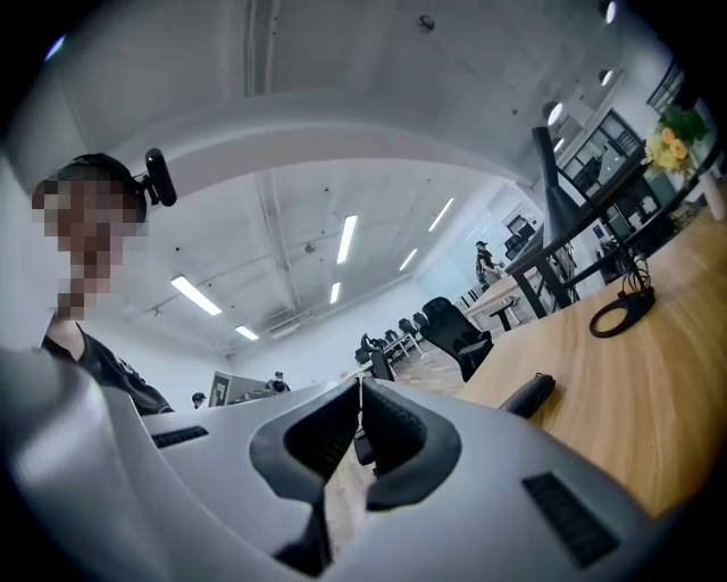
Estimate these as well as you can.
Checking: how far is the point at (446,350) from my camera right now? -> approximately 124 centimetres
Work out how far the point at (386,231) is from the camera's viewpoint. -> approximately 456 centimetres
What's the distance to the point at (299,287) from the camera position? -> approximately 442 centimetres
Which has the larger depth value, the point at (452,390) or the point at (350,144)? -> the point at (452,390)
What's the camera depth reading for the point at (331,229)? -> approximately 345 centimetres
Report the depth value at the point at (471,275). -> approximately 446 centimetres
